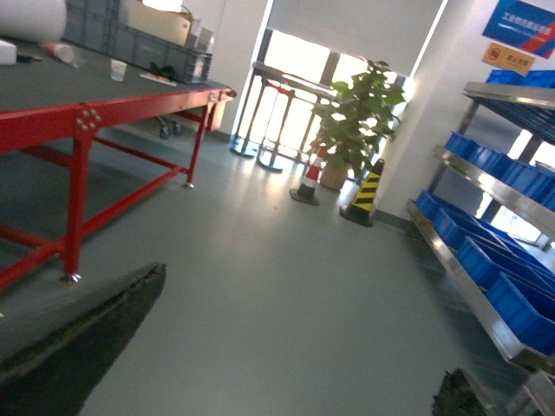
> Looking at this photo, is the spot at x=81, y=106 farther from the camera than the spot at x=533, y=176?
No.
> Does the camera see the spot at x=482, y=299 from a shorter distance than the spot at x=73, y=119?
No.
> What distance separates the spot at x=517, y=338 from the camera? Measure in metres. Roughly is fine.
About 1.65 meters.
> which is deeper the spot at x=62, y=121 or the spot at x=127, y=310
The spot at x=62, y=121.
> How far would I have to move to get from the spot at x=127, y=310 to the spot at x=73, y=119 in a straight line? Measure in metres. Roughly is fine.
About 1.21 meters.
